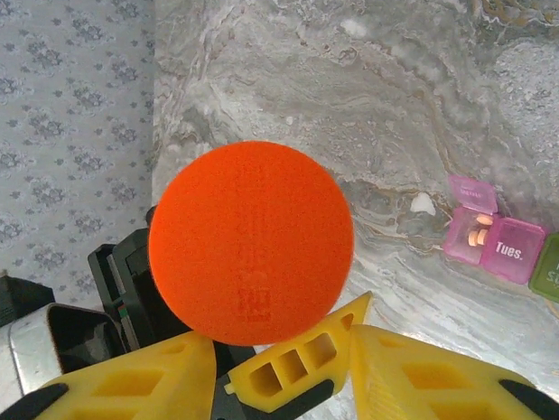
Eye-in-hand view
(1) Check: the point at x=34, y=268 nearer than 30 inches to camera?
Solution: yes
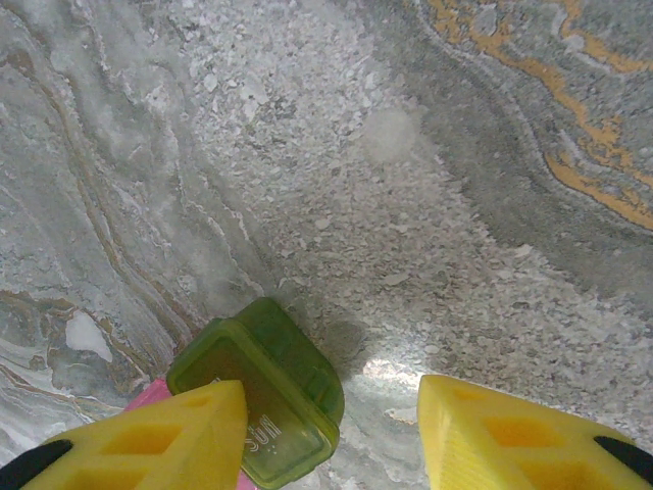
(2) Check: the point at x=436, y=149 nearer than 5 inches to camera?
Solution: yes
